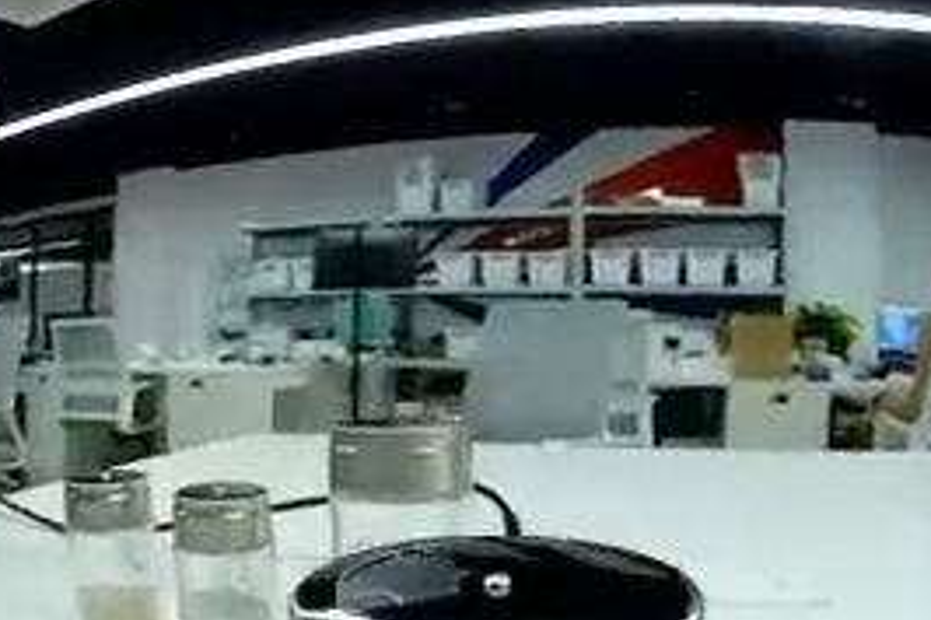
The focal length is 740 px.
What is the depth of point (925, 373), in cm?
219.6
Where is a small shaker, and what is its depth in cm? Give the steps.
Position in the image: (397, 471)
Edges: (330, 491), (470, 483)
Apparent span = √((470 − 330)² + (491 − 483)²) = 140 px
True span ≈ 5.2 cm
Distance = focal length × true span / apparent span = 740 × 5.2 / 140 = 27.5 cm
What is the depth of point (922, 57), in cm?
377.2
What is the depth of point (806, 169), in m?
4.665
